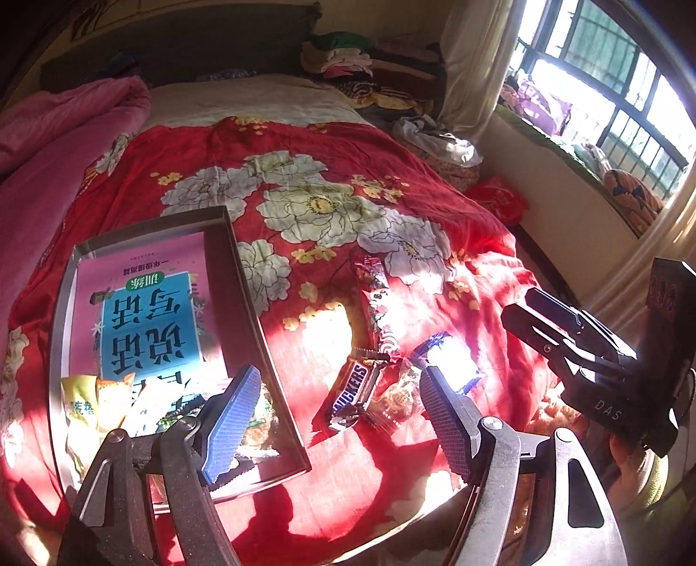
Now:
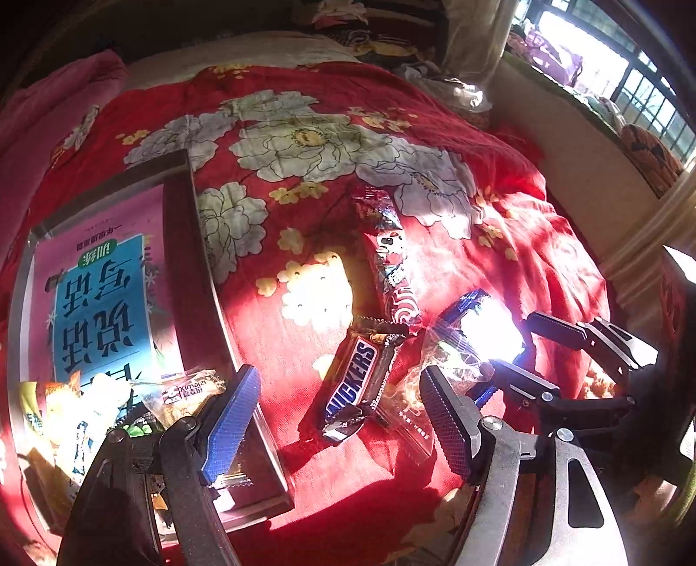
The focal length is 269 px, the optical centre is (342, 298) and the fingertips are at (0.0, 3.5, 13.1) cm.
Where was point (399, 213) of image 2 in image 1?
[387, 275]
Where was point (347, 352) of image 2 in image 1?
[347, 371]
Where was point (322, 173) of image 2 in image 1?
[331, 240]
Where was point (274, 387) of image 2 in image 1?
[295, 393]
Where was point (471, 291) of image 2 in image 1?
[438, 333]
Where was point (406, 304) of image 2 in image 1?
[388, 340]
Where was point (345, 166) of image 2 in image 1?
[348, 235]
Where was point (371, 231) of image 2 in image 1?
[366, 289]
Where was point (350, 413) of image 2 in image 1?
[349, 411]
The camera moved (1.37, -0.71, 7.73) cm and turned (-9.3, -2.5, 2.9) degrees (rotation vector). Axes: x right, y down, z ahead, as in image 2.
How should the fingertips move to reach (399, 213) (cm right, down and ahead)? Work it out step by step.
In image 1: (387, 275)
Lens distortion: too large to triangulate
Depth by eye ≈ 21.4 cm
Right of the camera ≈ 4.8 cm
Down from the camera ≈ -7.1 cm
From the fingertips = (right, down, depth) − fingertips = (4.8, -7.1, 21.4) − (0.0, 3.5, 13.1) = (4.8, -10.6, 8.3) cm
Would closing now pinch that exact spot? no
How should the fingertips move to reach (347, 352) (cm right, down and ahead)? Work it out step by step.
In image 1: (347, 371)
Lens distortion: too large to triangulate
Depth by eye ≈ 16.4 cm
Right of the camera = (x − centre x) × depth / focal length = (347 − 342) × 16.4 / 269 = 0.3 cm
Down from the camera = (y − centre y) × depth / focal length = (352 − 298) × 16.4 / 269 = 3.3 cm
From the fingertips = (right, down, depth) − fingertips = (0.3, 3.3, 16.4) − (0.0, 3.5, 13.1) = (0.3, -0.2, 3.3) cm
Would closing now pinch that exact spot? no
